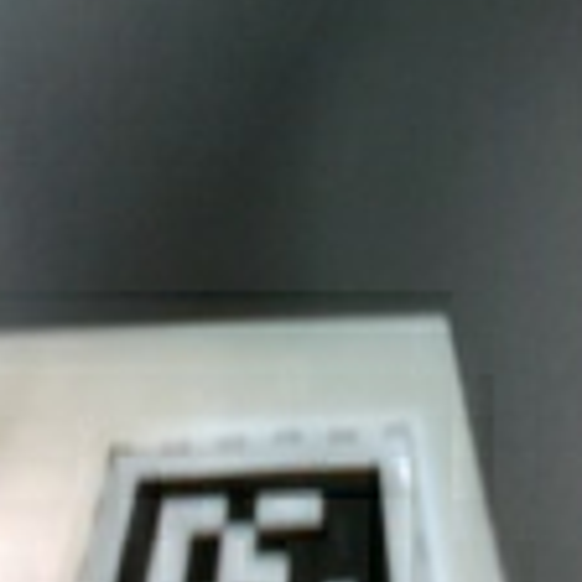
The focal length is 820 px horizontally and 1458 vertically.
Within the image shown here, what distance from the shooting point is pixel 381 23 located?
0.118 metres

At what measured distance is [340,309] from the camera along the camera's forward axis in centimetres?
12.8

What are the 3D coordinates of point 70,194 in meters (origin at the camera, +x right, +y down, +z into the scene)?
(-0.034, -0.008, 0.128)

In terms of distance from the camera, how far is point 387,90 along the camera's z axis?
0.120 metres

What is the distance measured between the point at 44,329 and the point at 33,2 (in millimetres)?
30

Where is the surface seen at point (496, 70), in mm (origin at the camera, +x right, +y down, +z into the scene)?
(30, -18, 118)

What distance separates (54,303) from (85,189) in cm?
1.3

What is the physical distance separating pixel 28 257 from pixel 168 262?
2.2cm

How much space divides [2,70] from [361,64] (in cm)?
5.3

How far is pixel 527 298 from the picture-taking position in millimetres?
125

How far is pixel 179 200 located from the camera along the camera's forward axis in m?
0.127

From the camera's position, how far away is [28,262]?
0.131 m

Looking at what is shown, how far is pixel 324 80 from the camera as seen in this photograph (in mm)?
120

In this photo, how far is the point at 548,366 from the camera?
12.7 cm

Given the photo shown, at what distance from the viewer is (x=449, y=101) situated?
11.9cm

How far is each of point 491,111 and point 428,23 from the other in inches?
0.47

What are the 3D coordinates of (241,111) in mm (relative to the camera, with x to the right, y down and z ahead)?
(-7, -15, 123)

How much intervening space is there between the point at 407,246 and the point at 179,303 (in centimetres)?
3.6
